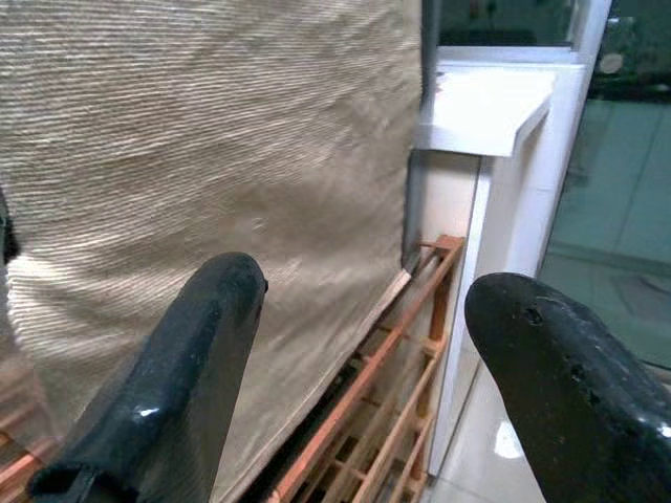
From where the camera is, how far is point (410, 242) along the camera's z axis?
17.58 inches

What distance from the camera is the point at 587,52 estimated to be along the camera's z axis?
84.5 cm

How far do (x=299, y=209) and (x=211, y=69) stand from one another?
90 millimetres

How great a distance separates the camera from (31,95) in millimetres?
122

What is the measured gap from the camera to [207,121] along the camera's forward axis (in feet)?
0.546

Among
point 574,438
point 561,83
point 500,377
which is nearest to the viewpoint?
point 574,438

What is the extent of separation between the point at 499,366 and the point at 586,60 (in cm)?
99.9

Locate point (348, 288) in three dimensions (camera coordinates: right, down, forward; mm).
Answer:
(14, 32, 315)

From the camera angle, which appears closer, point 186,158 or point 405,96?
point 186,158

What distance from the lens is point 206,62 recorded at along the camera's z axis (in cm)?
16.1

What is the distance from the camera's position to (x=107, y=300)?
0.151 m

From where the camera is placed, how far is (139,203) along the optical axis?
151mm

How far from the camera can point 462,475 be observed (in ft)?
2.835

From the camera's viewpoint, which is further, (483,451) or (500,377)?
(483,451)

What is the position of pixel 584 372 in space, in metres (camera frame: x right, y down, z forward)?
(0.038, 0.019, 0.062)

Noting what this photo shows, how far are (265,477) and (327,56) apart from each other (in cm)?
26.6

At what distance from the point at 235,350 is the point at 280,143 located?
14.3 cm

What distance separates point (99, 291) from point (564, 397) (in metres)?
0.146

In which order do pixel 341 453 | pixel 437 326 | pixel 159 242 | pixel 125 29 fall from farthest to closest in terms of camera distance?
1. pixel 437 326
2. pixel 341 453
3. pixel 159 242
4. pixel 125 29

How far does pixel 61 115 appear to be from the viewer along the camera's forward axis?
127 mm

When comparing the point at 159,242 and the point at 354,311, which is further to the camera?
the point at 354,311

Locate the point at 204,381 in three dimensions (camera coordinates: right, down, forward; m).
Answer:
(-0.019, 0.021, 0.064)

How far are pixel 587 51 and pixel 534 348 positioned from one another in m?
1.008
